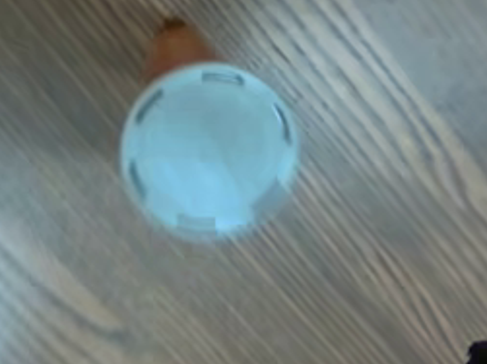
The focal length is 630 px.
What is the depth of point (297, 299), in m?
0.28
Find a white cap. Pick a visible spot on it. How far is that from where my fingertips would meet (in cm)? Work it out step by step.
Where the fingertips would meet: at (149, 363), depth ≈ 9.5 cm
White cap: at (212, 136), depth ≈ 12.0 cm
Ahead = object depth - fingertip depth = 12.0 - 9.5 = 2.5 cm
Right of the fingertips ≈ 1.2 cm
Down from the fingertips ≈ -3.5 cm
Total distance = sqrt(ahead^2 + right^2 + down^2) = sqrt(2.5^2 + 1.2^2 + (-3.5)^2) = 4.5 cm
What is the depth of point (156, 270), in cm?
27.3
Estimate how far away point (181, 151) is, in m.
0.12
